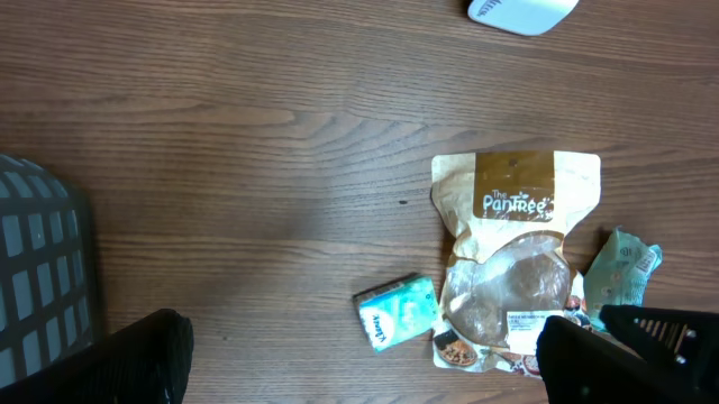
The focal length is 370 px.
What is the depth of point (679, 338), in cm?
28.6
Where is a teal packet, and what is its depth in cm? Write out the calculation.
Pixel: (398, 309)
Opposite edges: (363, 325), (435, 297)
Span in the image = sqrt((435 - 363)^2 + (325 - 297)^2) = 77 px
True span: about 7.5 cm
Depth = focal length * true span / span in the image = 370 * 7.5 / 77 = 36.0 cm
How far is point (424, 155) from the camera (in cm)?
37.2
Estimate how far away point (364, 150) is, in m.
0.361
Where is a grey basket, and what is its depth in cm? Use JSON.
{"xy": [51, 324], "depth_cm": 23.3}
